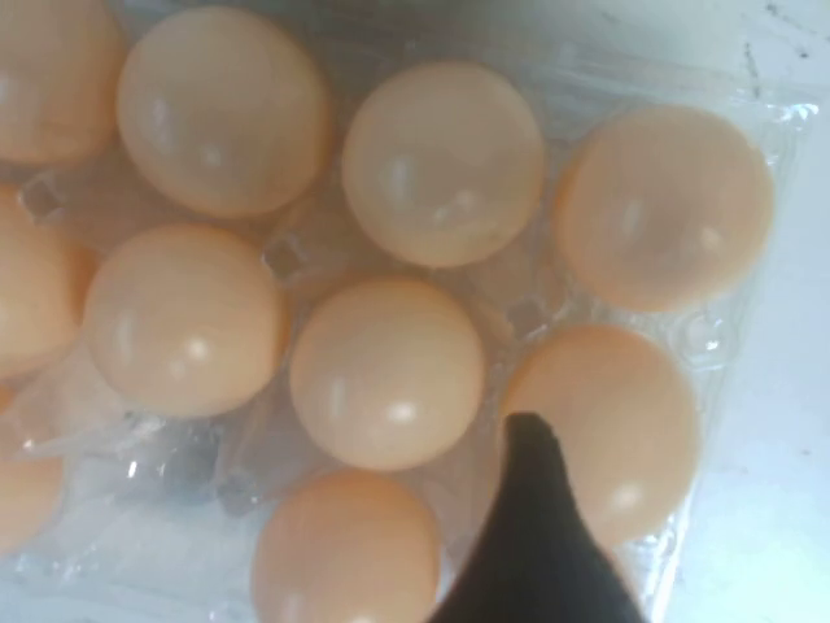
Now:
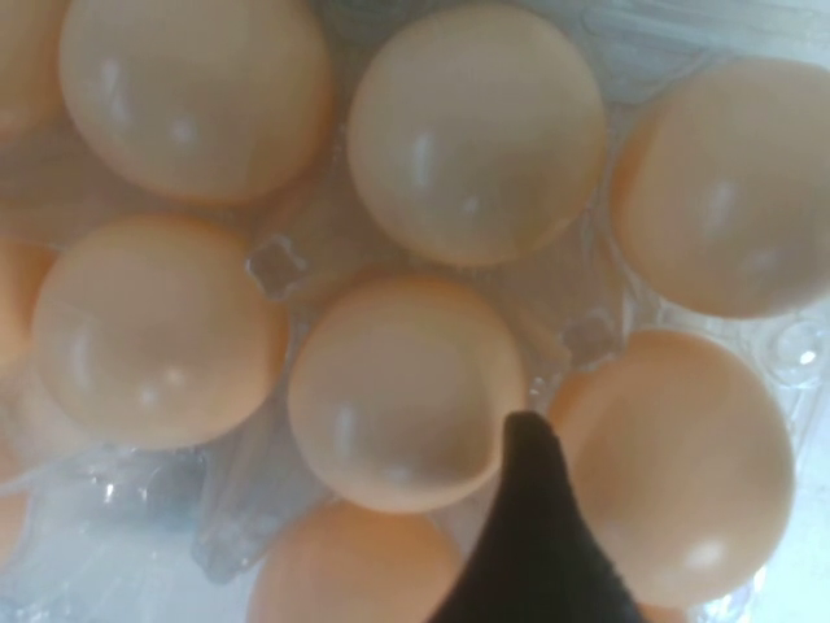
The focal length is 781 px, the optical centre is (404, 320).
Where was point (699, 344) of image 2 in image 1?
[626, 335]
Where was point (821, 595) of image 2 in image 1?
[749, 570]
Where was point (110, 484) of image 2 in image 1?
[134, 462]
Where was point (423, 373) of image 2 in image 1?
[400, 350]
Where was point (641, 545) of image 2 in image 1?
[574, 491]
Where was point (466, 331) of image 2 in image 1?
[436, 319]
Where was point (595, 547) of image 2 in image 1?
on the gripper
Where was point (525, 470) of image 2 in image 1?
on the gripper
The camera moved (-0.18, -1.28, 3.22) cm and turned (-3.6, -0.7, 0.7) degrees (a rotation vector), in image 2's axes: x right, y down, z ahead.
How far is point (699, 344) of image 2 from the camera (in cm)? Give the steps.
Same point in image 1: (626, 335)
Lens distortion: small
Corrected for the turn = (626, 335) rotated by (3.6, 0.7, -0.7) degrees = (636, 283)
Parallax in x = 636 - 699 = -63 px
Pixels from centre = 636 - 404 = 232 px
Depth = (focal length · move right - pixels from centre · move ahead) / parallax = (781 · (-0.18) - 232 · 3.22) / (-63) = (-140.58 - 747.04) / (-63) = -887.62 / (-63) = 14.1 cm
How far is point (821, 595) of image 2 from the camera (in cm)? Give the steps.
Same point in image 1: (749, 570)
Lens distortion: small
Corrected for the turn = (749, 570) rotated by (3.6, 0.7, -0.7) degrees = (757, 514)
Parallax in y = 514 - 595 = -81 px
Pixels from centre = 514 - 320 = 194 px
Depth = (focal length · move down - pixels from centre · move ahead) / parallax = (781 · (-1.28) - 194 · 3.22) / (-81) = (-999.68 - 624.68) / (-81) = -1624.36 / (-81) = 20.1 cm
